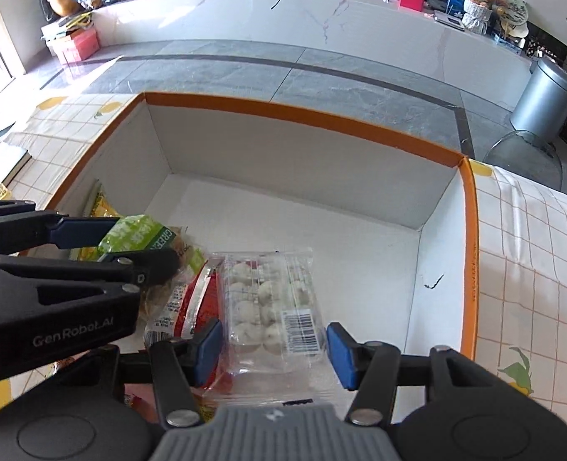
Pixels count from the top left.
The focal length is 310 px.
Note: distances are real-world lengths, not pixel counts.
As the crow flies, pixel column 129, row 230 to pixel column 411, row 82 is 1.449 m.
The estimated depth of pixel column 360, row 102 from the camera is 1.127 m.
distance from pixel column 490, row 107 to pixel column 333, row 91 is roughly 0.816 m
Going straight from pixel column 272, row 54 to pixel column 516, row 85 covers 1.220 m.
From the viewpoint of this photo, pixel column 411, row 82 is 1.243 m away.
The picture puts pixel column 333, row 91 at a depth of 1.160 m.
